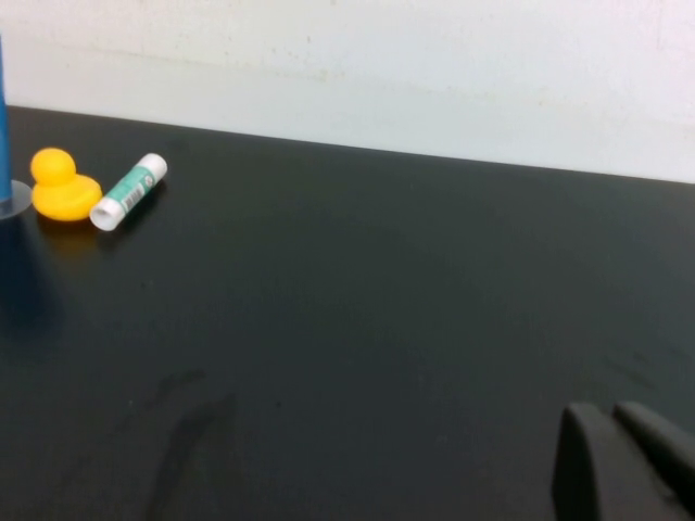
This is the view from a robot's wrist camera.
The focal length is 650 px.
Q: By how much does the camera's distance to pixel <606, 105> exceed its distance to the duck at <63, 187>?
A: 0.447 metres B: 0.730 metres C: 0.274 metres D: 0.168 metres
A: D
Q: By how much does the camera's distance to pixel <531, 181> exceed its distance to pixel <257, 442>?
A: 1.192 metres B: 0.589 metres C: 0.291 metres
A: C
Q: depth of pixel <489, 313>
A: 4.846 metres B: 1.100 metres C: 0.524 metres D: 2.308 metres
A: C
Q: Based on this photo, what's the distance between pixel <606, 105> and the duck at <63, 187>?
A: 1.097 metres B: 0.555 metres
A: B
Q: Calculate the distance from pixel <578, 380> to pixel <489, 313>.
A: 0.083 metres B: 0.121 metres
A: A
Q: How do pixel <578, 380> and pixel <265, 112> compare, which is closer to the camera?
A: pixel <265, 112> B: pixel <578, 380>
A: B
